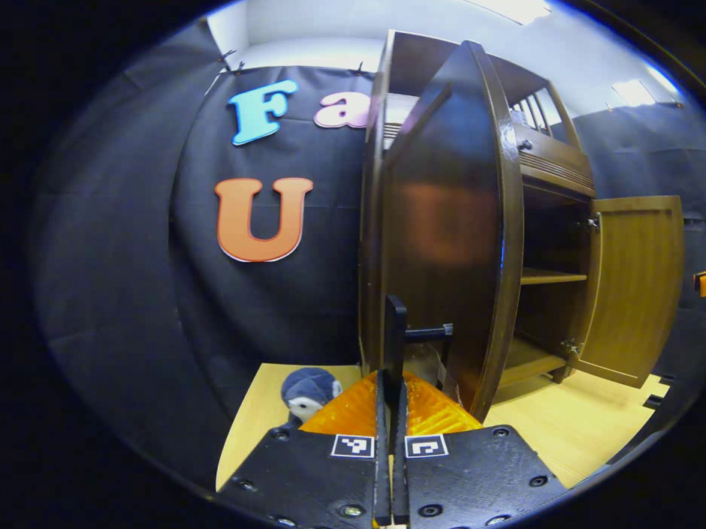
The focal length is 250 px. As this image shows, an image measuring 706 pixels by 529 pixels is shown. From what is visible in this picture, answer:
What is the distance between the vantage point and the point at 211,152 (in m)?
0.63

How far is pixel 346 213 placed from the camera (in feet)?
2.37

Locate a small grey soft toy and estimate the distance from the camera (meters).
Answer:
(309, 392), 0.281 meters

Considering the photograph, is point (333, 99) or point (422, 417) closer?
point (422, 417)

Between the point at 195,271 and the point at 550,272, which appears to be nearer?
the point at 550,272

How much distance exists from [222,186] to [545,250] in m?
1.01

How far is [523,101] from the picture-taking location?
0.51 meters

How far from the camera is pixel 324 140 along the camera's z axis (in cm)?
70.4

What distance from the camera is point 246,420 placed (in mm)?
372

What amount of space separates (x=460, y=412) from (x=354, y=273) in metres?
0.66

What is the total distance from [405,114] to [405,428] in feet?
1.41

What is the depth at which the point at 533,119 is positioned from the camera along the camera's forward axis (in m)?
0.47

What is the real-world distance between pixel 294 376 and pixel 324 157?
699 millimetres

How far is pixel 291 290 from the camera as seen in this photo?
2.345 ft

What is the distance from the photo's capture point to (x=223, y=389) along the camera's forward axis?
697 millimetres

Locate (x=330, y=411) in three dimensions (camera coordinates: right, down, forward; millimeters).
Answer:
(-13, 74, 89)

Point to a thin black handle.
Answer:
(427,332)

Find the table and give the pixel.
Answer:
[578, 428]

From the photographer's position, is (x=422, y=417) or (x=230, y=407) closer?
(x=422, y=417)

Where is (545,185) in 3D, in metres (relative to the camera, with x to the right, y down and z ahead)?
(0.369, -0.183, 0.336)
